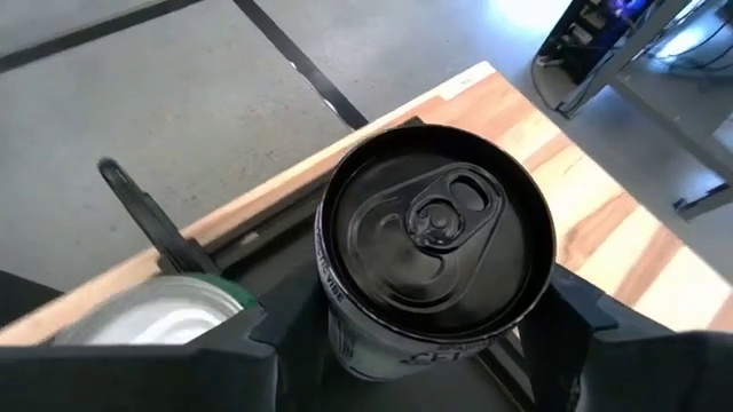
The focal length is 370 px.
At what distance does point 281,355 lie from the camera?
62mm

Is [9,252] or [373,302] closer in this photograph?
[373,302]

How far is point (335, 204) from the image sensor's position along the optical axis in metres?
0.088

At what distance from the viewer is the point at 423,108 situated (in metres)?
0.313

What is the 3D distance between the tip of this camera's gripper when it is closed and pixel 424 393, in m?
0.139

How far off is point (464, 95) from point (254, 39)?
141.3 centimetres

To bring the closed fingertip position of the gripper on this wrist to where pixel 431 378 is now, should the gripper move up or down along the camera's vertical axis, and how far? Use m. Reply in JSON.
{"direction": "down", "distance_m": 0.081}

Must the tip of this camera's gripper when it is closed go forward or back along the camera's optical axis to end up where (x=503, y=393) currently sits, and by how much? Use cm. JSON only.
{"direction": "forward", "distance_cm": 11.1}

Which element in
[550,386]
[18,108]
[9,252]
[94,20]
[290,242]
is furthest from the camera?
[94,20]

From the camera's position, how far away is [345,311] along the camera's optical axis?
0.274ft

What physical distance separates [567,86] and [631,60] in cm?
26.0

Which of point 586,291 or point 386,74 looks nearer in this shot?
point 586,291

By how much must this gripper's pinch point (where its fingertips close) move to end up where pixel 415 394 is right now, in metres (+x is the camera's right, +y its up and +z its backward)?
(0.015, -0.088, -0.105)

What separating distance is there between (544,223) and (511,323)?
25 mm

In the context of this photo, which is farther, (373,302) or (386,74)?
(386,74)

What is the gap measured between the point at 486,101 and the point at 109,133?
1.306 meters

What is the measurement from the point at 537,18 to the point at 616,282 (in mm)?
1919

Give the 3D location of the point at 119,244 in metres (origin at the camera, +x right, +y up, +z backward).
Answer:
(-0.706, -0.100, -1.041)

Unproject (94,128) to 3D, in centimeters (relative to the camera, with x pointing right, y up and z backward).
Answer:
(-90.2, 26.2, -120.8)

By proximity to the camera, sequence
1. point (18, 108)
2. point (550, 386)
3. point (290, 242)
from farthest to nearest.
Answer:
1. point (18, 108)
2. point (290, 242)
3. point (550, 386)

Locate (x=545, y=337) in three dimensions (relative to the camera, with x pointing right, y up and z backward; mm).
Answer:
(35, -26, -74)

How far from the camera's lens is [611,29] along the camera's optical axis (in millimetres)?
1382

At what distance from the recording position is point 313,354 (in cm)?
8.2

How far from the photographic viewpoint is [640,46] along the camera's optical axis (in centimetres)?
127.9

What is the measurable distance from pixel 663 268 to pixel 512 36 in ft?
5.612

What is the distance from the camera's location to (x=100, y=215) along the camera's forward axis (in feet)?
3.525

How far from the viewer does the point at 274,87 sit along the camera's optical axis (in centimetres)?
138.5
